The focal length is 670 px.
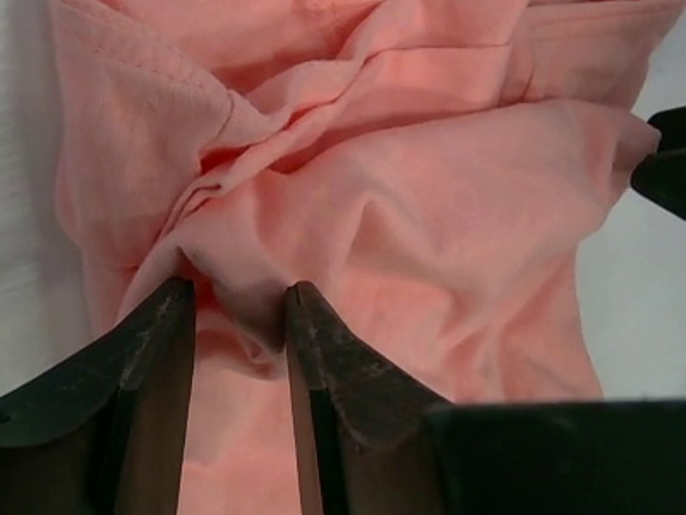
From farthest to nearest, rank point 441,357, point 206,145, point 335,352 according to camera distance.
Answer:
point 441,357 → point 206,145 → point 335,352

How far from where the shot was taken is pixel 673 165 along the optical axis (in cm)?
23.3

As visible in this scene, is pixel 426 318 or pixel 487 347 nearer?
pixel 426 318

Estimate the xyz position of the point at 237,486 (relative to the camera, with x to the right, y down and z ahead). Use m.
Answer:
(-0.033, 0.071, 0.210)

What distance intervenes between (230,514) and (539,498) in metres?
0.196

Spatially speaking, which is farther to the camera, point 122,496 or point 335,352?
point 335,352

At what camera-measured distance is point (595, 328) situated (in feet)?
1.311

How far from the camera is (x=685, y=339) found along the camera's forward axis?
51.0cm

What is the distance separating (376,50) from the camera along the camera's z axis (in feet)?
0.639

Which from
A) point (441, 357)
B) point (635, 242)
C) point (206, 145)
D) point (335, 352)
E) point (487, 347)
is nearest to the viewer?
point (335, 352)

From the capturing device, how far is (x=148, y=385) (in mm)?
91

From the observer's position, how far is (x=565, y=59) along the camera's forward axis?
263mm

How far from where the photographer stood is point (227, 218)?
0.490 feet

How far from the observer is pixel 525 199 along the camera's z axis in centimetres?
21.6

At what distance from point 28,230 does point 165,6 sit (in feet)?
0.211

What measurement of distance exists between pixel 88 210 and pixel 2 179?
22 millimetres

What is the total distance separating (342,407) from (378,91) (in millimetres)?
136

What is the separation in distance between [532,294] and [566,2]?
0.116 m

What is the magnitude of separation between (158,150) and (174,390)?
0.059 m

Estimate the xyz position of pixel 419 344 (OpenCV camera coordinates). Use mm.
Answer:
(24, 28, 227)

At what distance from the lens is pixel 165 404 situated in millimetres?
105

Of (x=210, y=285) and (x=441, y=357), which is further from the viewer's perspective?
(x=441, y=357)

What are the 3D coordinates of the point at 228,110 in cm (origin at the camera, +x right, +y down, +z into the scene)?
(-2.6, -3.3, 14.7)
